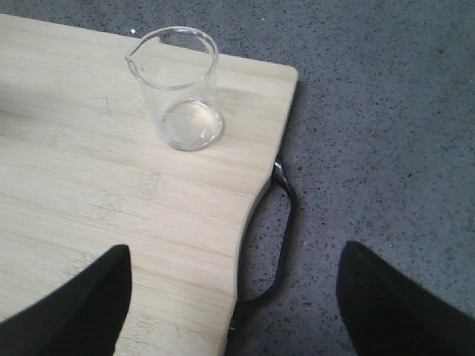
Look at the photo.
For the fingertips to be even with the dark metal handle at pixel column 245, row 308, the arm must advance 5.3 cm.
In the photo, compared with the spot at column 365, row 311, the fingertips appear higher.
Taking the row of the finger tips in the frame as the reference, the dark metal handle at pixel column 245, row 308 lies below it.
